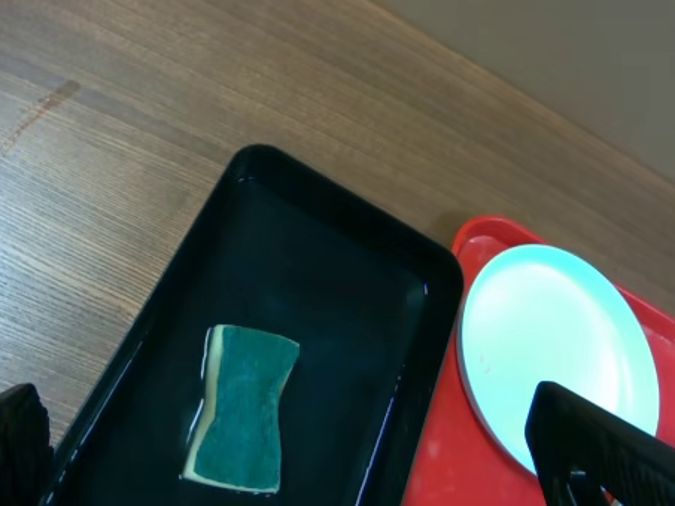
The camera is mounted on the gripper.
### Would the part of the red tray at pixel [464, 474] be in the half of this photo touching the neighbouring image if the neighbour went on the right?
yes

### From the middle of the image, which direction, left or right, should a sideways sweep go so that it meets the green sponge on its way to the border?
left

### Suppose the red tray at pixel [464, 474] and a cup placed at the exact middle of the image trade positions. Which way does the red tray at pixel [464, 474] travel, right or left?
left

